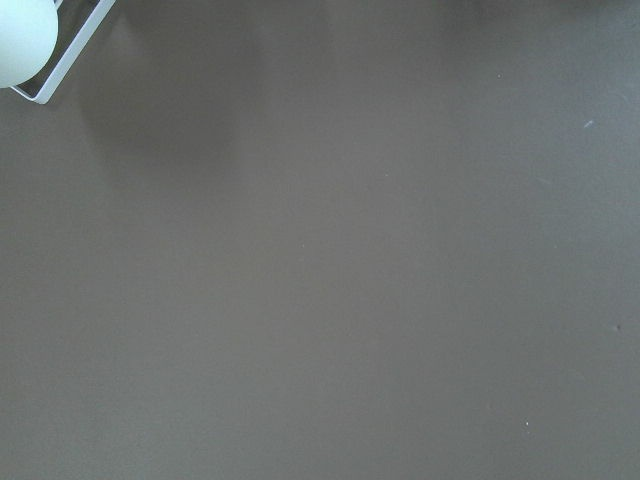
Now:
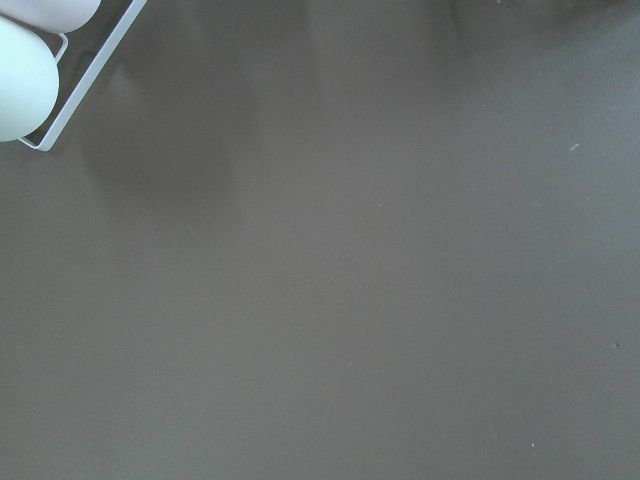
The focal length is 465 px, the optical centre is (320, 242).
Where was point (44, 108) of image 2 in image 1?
[41, 56]
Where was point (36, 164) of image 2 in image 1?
[32, 117]
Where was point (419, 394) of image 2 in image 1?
[416, 368]
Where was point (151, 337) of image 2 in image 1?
[147, 300]
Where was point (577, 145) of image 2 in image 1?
[591, 122]
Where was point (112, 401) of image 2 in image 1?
[106, 363]
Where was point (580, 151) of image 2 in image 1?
[594, 128]
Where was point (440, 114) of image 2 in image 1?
[453, 83]
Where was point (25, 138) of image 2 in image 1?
[19, 88]
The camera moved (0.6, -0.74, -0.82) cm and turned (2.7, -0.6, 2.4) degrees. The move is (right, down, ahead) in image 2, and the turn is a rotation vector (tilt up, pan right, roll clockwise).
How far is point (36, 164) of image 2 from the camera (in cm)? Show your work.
Match in image 1: (32, 117)
Lens distortion: small
Without the rotation = (32, 117) rotated by (-2.7, 0.6, -2.4) degrees = (37, 153)
Shift in y = 153 - 164 = -11 px
Pixels from centre = 153 - 242 = -89 px
Depth = (focal length * move down - pixels from centre * move ahead) / shift = (465 * (-0.74) - (-89) * (-0.82)) / (-11) = (-344.1 - 72.98) / (-11) = -417.08 / (-11) = 37.9 cm
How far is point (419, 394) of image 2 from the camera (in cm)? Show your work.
Match in image 1: (416, 368)
Lens distortion: small
Without the rotation = (416, 368) rotated by (-2.7, 0.6, -2.4) degrees = (428, 388)
Shift in x = 428 - 419 = 9 px, too small to triangulate
Depth ~ 38.3 cm
